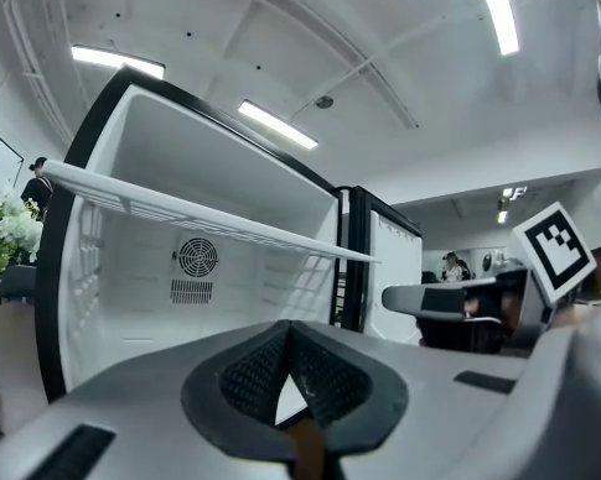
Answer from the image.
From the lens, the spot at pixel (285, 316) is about 1.3 feet away.
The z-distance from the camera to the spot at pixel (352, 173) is 11.3 feet.
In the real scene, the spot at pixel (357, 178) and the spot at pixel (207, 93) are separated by 10.2 feet, point to point.
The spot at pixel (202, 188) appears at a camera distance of 1.1 feet.
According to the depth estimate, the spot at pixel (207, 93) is 7.8 feet from the camera.
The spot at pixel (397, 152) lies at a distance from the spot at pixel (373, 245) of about 10.6 feet.
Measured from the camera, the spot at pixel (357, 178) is 11.0 feet away.
